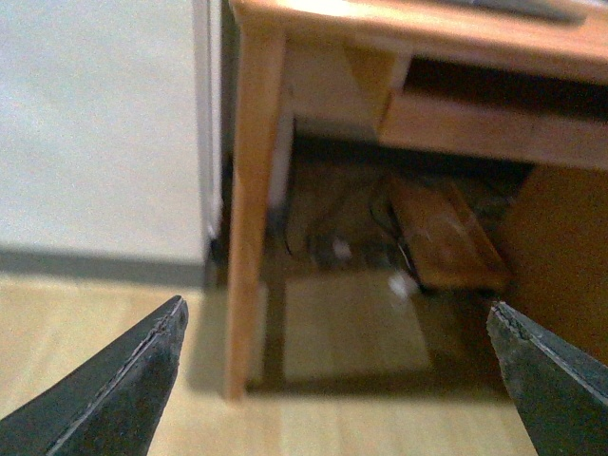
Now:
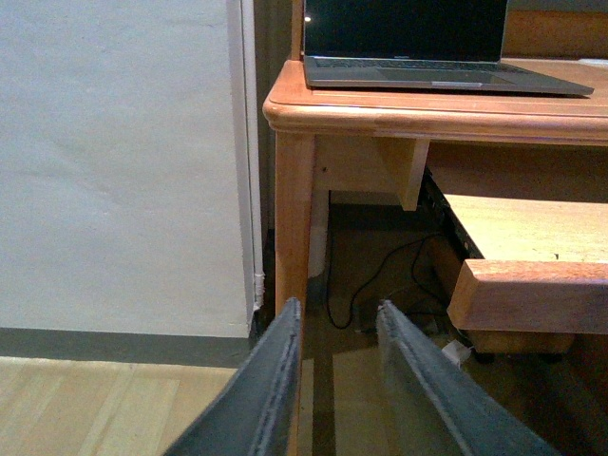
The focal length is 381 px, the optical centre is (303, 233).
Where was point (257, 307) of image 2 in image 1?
[214, 233]
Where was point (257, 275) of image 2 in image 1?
[215, 200]
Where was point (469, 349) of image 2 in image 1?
[416, 282]
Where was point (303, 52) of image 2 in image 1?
out of view
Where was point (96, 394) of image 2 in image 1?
[41, 315]
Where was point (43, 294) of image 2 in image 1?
out of view
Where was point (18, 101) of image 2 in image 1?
out of view
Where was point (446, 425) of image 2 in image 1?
on the gripper
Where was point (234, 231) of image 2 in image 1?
[190, 150]
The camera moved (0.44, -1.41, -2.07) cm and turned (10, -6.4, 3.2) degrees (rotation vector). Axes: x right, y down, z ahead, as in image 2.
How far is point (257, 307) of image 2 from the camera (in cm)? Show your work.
Same point in image 1: (214, 233)
Lens distortion: small
Corrected for the turn = (214, 233) rotated by (-10, 6.4, -3.2) degrees = (259, 303)
Parallax in y = 303 − 307 = -4 px, too small to triangulate
Depth by eye ≈ 98.6 cm
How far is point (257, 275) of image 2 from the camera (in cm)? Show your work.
Same point in image 1: (215, 200)
Lens distortion: small
Corrected for the turn = (215, 200) rotated by (-10, 6.4, -3.2) degrees = (259, 270)
Parallax in y = 270 − 275 = -5 px, too small to triangulate
Depth by eye ≈ 95.2 cm
